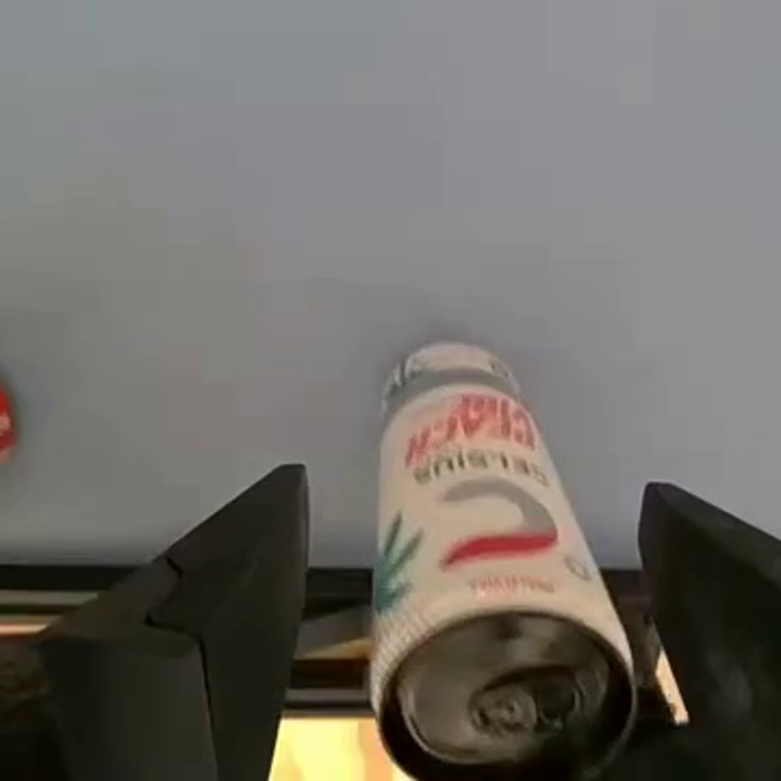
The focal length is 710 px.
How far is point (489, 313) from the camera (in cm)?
25.7
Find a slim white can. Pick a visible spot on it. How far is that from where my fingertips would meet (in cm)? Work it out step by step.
Where the fingertips would meet: pixel (486, 513), depth ≈ 10.9 cm
Slim white can: pixel (504, 695), depth ≈ 14.2 cm
Forward = object depth − fingertip depth = 14.2 − 10.9 = 3.3 cm
Right of the fingertips ≈ 0.7 cm
Down from the fingertips ≈ 4.3 cm
Straight-line distance = √(forward² + right² + down²) = √(3.3² + 0.7² + 4.3²) = 5.5 cm
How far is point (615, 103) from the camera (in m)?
0.232
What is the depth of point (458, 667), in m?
0.140
